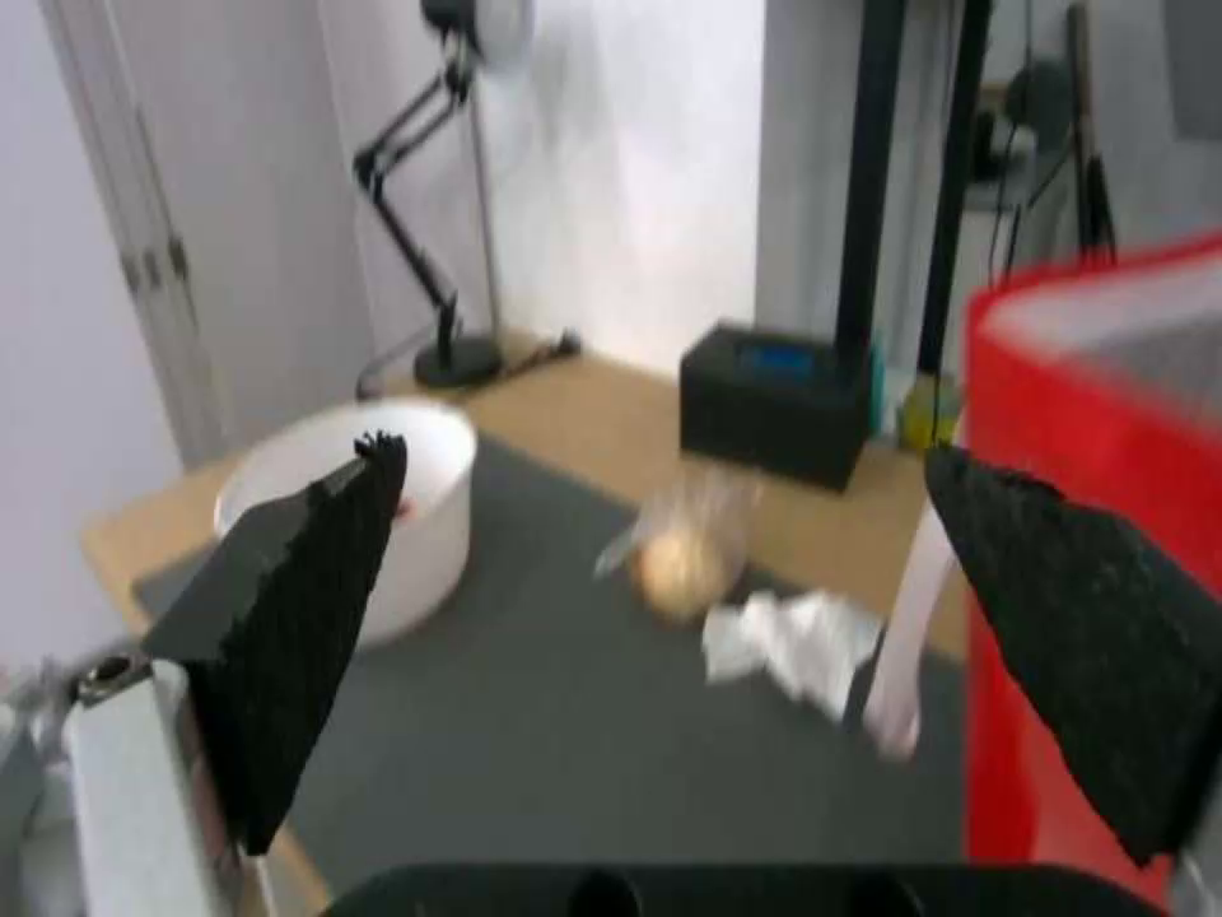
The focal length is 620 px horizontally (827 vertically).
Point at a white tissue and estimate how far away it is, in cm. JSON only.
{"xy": [812, 638], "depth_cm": 48.9}
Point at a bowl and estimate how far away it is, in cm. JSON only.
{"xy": [430, 533], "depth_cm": 53.1}
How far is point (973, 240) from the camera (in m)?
1.715
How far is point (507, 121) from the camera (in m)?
1.053
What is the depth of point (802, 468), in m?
0.705
